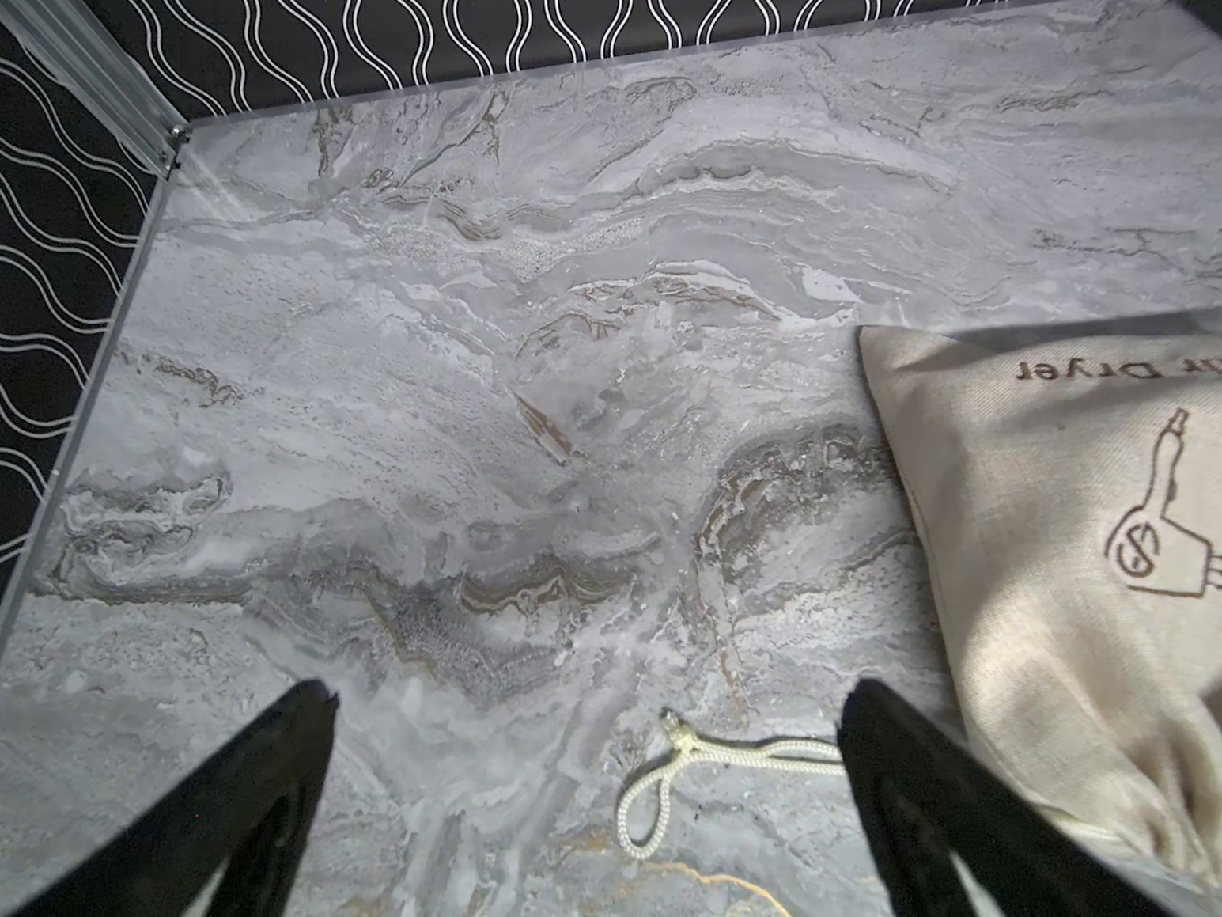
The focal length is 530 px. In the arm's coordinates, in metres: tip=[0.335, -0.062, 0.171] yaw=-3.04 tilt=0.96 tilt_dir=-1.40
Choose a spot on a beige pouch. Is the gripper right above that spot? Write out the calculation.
Beige pouch: at (1134, 479)
Spot straight below the gripper: (627, 719)
Offset right in the picture ≈ 0.190 m
Offset up in the picture ≈ 0.072 m
Picture right, in the arm's axes = (cos(yaw), sin(yaw)) = (cos(-3.04), sin(-3.04)) = (-0.995, -0.101)
Picture up, in the arm's axes = (-sin(yaw), cos(yaw)) = (0.101, -0.995)
Move = offset right × picture right + offset up × picture up = 0.190 × (-0.995, -0.101) + 0.072 × (0.101, -0.995) = (-0.182, -0.091) m
Target = tip + move = (0.335, -0.062) + (-0.182, -0.091) = (0.153, -0.153) m
Distance to move = √((-0.182)² + (-0.091)²) = 0.203 m
Lined up (within 0.02 m)? 0.203 ≥ 0.02, so no
